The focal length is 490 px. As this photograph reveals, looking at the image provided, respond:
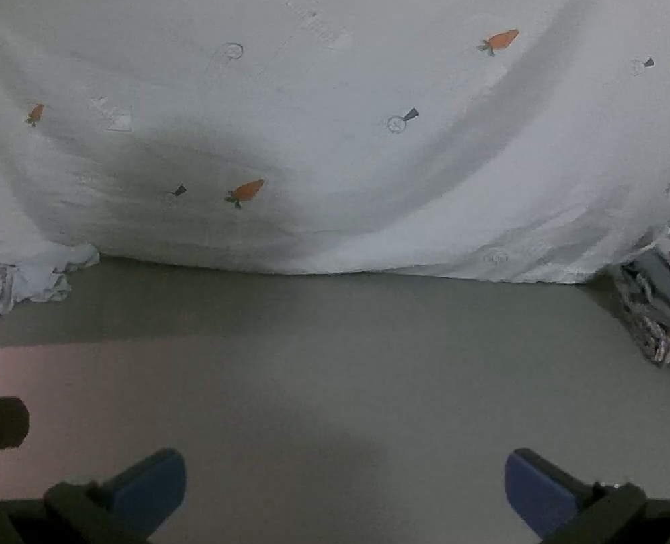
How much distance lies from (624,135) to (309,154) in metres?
0.596

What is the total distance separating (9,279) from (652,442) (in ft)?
3.423

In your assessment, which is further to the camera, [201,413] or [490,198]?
[490,198]

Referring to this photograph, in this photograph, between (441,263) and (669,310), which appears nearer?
(669,310)

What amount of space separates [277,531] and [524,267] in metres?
0.703

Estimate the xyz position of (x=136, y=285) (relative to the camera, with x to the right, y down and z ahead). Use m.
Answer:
(-0.361, 0.019, 0.854)

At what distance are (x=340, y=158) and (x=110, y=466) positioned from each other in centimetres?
58.7

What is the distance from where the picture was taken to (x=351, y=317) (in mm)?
768

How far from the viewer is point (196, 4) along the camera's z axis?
74.8 centimetres

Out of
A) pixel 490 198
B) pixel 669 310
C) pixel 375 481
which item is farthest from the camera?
pixel 490 198

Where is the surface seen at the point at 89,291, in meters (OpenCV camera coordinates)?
(-0.446, 0.027, 0.829)

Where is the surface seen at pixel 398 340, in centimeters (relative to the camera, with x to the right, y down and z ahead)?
(9.1, 9.8, 71.2)

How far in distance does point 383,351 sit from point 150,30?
0.678 meters

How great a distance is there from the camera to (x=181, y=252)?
911mm

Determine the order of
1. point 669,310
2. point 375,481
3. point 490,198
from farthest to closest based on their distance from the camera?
point 490,198, point 669,310, point 375,481

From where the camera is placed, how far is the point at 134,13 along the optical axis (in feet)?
2.490

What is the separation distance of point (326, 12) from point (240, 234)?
41.8 centimetres

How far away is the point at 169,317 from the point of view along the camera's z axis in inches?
29.76

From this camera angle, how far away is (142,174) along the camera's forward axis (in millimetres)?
855

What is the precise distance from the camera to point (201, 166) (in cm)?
83.9

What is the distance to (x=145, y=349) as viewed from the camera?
673mm

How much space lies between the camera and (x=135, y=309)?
0.771 meters

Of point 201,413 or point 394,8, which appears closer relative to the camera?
point 201,413
